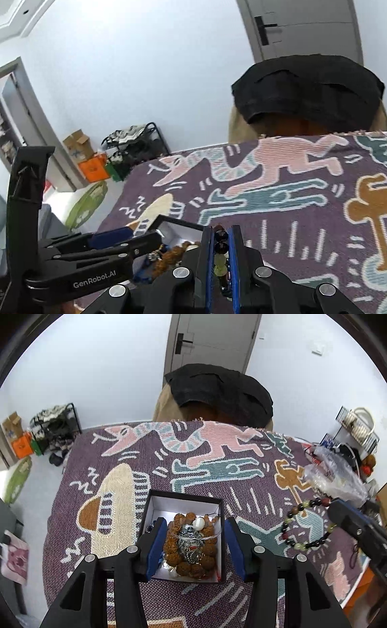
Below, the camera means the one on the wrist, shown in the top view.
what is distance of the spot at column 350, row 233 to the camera About 0.22 meters
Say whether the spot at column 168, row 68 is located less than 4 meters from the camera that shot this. Yes
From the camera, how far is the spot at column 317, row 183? About 0.32 meters
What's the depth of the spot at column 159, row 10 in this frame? About 1.37 meters
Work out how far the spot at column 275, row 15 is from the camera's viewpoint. About 1.17 meters
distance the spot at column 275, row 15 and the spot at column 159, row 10 About 0.89 meters
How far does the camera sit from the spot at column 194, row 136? About 1.97 meters
